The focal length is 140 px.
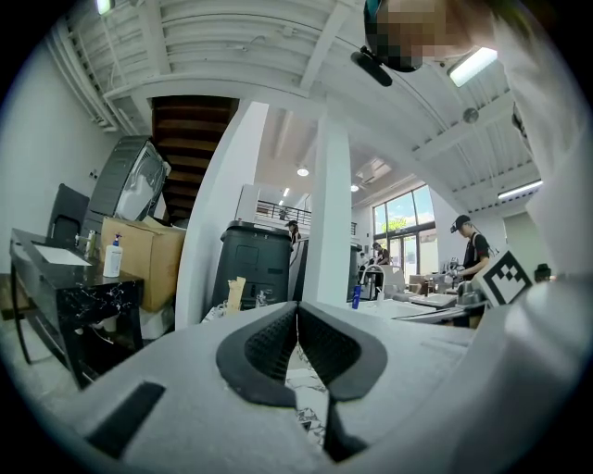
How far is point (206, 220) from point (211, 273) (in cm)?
58.0

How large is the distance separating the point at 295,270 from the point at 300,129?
5521mm

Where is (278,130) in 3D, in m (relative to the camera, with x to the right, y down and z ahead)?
(-0.755, -4.099, 4.754)

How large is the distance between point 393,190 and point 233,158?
21.743 ft

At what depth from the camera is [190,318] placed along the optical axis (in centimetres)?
74.2

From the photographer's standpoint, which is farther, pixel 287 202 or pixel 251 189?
pixel 287 202

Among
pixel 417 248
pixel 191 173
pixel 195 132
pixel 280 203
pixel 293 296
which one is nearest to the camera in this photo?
pixel 293 296

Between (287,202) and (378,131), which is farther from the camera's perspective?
(287,202)

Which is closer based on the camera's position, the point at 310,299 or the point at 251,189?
the point at 310,299

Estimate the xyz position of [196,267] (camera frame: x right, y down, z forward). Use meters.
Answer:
(-0.698, 0.229, 0.840)

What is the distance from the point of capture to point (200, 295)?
0.94 meters

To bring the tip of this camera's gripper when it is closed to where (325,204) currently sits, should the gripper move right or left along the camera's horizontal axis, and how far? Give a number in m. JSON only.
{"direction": "right", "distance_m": 0.171}

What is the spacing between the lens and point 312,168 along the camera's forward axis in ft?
19.80

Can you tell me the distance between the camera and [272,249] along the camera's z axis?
1.05m

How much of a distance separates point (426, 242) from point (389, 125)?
502.5 centimetres

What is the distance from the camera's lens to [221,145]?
0.97 m

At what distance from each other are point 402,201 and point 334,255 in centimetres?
669.0

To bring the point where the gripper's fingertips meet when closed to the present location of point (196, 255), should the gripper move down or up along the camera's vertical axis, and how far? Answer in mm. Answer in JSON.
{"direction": "down", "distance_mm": 88}

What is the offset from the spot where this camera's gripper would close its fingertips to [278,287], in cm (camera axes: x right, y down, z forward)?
(-15.3, 35.1, 90.8)

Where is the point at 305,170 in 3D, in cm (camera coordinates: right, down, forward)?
(34.7, -290.2, 608.9)

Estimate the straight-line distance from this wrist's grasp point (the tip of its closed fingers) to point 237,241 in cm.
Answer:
97.3

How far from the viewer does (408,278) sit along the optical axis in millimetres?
4666

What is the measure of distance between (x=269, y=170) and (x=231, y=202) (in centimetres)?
482.7

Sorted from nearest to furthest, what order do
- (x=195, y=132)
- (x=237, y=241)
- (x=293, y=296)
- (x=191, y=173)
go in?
(x=237, y=241)
(x=293, y=296)
(x=195, y=132)
(x=191, y=173)

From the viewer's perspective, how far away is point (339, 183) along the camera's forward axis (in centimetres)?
94.4

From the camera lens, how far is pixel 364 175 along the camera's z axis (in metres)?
5.73

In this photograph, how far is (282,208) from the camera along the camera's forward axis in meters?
6.39
